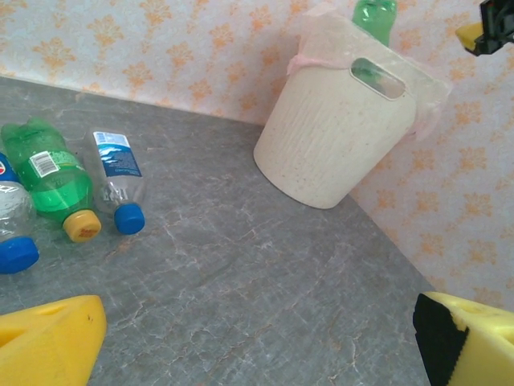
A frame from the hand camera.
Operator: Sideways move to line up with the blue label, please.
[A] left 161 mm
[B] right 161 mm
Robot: A
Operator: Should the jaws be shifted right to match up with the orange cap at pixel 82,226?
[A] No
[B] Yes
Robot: A
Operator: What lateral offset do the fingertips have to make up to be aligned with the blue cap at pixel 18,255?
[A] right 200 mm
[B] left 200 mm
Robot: B
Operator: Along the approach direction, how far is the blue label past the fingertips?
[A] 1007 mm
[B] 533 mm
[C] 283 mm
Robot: C
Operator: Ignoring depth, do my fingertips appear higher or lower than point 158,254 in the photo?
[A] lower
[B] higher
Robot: A
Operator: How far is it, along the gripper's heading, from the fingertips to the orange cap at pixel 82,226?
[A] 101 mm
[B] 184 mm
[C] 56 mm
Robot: B
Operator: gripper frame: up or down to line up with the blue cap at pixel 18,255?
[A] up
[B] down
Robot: B
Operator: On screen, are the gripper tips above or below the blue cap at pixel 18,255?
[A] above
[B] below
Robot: B
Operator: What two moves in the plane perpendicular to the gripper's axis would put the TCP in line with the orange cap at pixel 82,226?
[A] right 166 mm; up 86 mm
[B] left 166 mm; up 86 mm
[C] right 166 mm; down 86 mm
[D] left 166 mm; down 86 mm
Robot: D
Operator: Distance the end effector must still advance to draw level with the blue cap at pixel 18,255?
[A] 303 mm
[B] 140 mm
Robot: B
